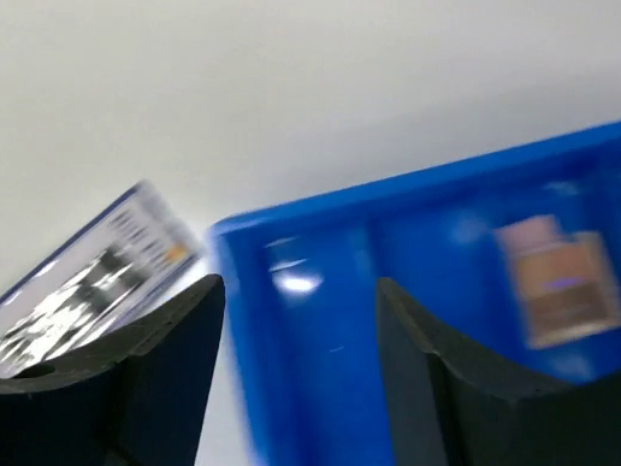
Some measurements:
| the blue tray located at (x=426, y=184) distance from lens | 28.1 cm. |
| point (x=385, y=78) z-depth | 37.6 cm. |
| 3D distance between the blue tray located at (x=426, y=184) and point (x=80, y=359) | 23.2 cm. |
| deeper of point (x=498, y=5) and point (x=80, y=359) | Point (x=498, y=5). |
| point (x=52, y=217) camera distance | 38.2 cm. |
